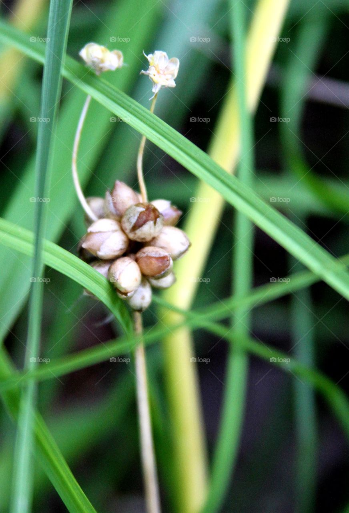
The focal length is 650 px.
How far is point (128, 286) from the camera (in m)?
0.071
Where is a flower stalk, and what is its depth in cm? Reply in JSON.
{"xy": [75, 164], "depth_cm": 7.8}
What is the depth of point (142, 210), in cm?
7.2
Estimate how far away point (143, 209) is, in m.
0.072
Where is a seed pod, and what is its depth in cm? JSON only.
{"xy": [105, 239], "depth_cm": 7.3}
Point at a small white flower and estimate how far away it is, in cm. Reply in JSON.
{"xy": [161, 70], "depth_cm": 7.4}
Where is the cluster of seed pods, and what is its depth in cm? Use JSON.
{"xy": [133, 243], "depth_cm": 7.7}
